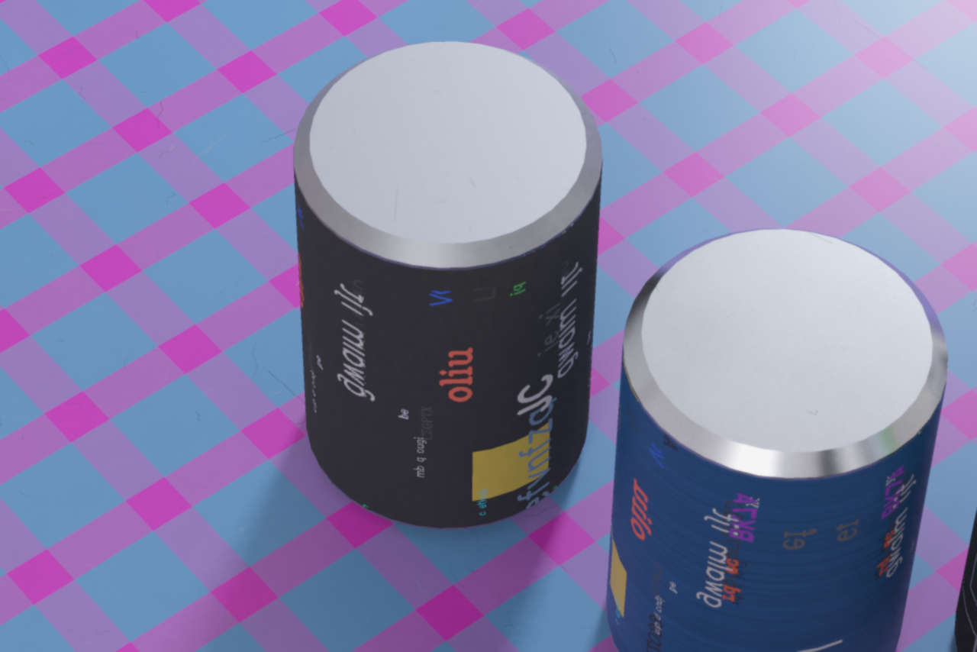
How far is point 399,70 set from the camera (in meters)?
0.817

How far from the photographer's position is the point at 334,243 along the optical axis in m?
0.792

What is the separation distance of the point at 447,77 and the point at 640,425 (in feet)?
0.354

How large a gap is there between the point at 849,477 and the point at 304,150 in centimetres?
15.5

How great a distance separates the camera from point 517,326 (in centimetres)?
80.4

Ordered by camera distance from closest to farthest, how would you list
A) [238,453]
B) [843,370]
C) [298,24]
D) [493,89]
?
1. [843,370]
2. [493,89]
3. [238,453]
4. [298,24]

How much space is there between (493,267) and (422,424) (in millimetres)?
60

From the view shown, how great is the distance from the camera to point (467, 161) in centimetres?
79.8

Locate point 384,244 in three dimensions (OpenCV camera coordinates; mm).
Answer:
(-24, -19, 783)

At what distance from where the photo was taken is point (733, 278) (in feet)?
2.543

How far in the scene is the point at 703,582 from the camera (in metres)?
0.781

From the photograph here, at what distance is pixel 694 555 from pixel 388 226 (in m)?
0.104

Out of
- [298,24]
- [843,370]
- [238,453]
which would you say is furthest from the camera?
[298,24]

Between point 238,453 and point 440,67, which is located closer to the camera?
point 440,67

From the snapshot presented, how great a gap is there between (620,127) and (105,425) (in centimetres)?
17.6

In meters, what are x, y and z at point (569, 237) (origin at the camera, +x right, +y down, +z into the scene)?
(0.019, -0.021, 0.794)

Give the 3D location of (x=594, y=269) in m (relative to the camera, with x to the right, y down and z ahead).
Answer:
(0.026, -0.014, 0.825)

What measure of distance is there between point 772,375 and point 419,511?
0.132 metres

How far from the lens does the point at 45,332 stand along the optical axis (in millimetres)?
906

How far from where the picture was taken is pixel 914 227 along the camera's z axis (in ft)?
3.063

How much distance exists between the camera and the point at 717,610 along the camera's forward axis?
0.786m

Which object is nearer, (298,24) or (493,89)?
(493,89)

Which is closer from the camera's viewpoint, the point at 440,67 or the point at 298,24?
the point at 440,67
